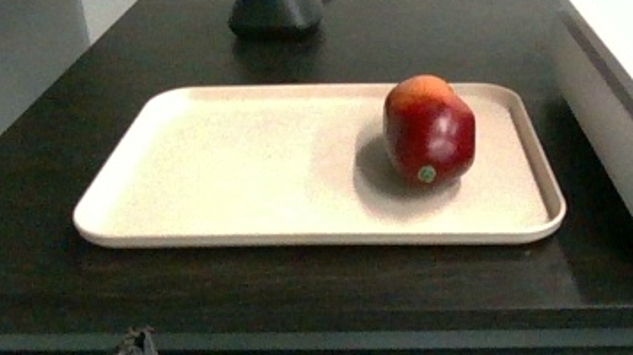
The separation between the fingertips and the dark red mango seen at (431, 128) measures 35.1 cm.
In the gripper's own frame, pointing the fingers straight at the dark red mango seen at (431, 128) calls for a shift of 3.0 cm to the right and 12.3 cm down.
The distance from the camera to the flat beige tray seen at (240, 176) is 49.4 cm.
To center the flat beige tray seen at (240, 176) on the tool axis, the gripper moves 9.9 cm to the left and 17.3 cm down.
